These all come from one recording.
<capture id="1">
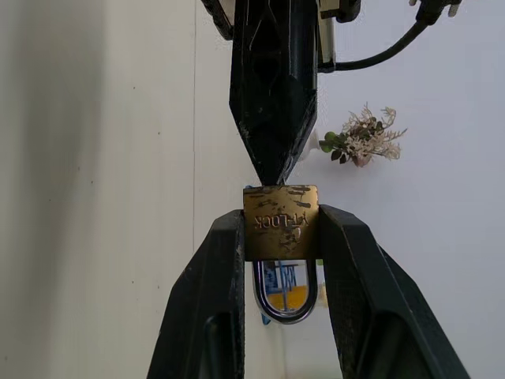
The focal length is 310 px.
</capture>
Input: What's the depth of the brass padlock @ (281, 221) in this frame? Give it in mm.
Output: I'd say 96 mm.
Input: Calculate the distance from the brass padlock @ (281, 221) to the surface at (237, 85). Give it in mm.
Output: Straight line: 45 mm.
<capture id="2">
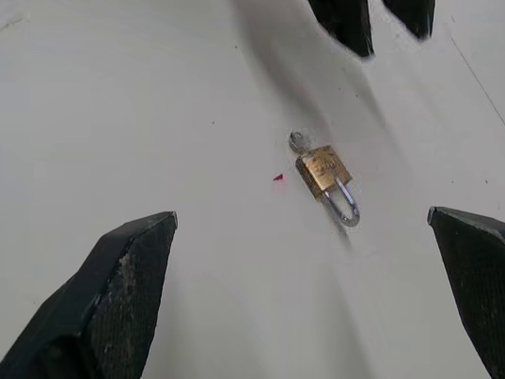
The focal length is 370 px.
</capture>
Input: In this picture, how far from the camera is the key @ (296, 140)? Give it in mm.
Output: Roughly 211 mm.
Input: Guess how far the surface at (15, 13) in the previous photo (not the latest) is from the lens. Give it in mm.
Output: Approximately 167 mm.
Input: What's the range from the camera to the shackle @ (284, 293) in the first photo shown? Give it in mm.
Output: About 525 mm.
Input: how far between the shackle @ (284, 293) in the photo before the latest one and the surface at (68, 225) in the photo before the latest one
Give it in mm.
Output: The distance is about 415 mm.
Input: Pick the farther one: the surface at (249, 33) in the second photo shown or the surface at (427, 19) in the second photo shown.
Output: The surface at (249, 33) in the second photo shown is the more distant one.
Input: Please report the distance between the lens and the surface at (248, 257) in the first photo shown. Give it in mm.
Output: The surface at (248, 257) in the first photo shown sits about 96 mm away.
